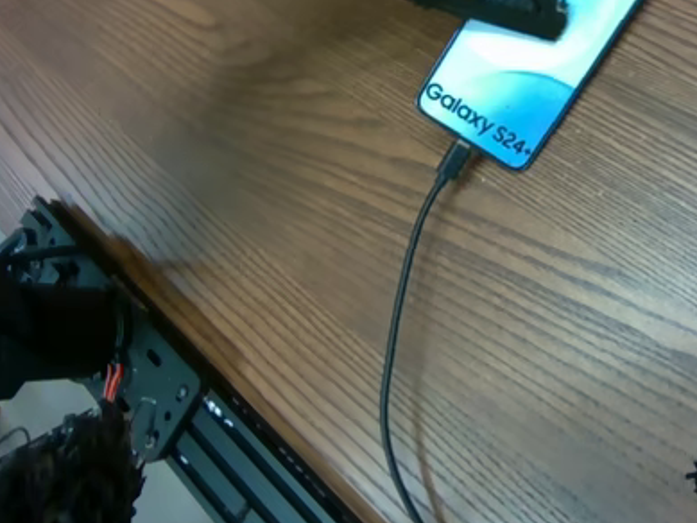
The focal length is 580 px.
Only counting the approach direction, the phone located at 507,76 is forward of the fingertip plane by 259 mm.
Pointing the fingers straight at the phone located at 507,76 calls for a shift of 39 mm right and 12 mm up.
